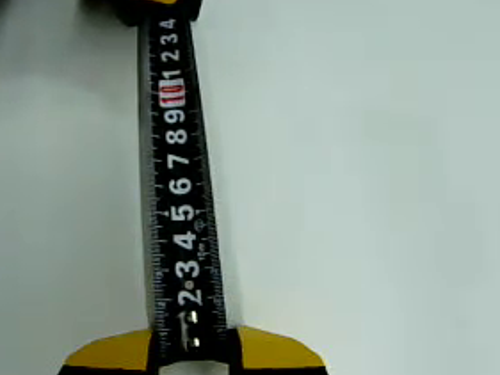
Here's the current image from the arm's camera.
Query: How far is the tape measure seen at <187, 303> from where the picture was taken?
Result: 0.107 metres
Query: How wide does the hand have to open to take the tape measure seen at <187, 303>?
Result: 0.023 metres
